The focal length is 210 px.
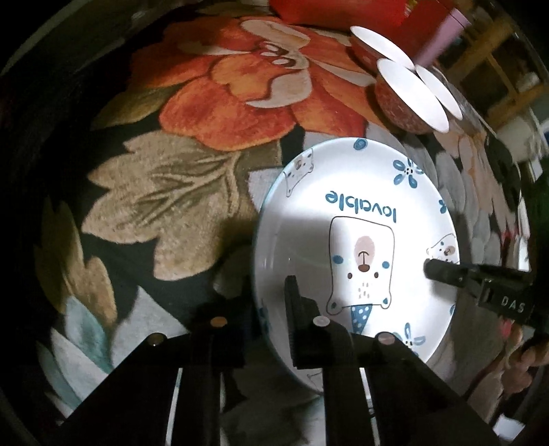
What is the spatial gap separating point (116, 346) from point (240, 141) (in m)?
0.187

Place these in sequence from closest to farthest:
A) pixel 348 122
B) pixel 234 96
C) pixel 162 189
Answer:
pixel 162 189 → pixel 234 96 → pixel 348 122

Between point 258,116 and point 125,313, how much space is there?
0.188 m

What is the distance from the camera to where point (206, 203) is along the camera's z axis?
141 millimetres

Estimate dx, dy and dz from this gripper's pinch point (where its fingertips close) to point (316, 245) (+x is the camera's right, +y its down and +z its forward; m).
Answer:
(0.029, -0.023, 0.010)

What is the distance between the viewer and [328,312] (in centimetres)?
13.2

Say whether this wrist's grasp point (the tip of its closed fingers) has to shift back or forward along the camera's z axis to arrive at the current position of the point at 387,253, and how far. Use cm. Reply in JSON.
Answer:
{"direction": "forward", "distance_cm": 2.3}

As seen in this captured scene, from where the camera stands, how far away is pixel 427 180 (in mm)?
145

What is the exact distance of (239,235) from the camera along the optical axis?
0.463 feet

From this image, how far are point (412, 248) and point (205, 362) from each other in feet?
0.587

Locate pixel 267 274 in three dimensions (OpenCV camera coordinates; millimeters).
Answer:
(-4, 26, 117)

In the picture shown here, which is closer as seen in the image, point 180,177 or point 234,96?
point 180,177

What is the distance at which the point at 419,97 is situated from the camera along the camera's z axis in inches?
7.43

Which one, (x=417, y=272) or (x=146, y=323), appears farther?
(x=417, y=272)

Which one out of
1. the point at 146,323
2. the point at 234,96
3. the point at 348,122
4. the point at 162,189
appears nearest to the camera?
the point at 146,323

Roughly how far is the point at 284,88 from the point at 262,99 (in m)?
0.032

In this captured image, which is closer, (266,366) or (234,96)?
(266,366)

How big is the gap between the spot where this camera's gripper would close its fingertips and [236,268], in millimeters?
26

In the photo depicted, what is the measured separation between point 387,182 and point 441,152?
0.584 feet

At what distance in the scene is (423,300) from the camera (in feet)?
0.471

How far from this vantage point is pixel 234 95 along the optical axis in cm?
16.6

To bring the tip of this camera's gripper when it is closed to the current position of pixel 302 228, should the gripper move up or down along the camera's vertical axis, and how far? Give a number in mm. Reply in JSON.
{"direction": "up", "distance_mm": 35}

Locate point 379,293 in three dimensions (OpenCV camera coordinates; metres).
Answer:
(0.082, 0.050, 0.145)

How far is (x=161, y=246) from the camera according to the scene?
12.8 cm

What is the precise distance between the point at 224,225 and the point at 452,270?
0.608 feet

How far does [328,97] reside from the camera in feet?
0.622

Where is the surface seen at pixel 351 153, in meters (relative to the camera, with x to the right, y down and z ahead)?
(0.056, -0.055, 0.140)
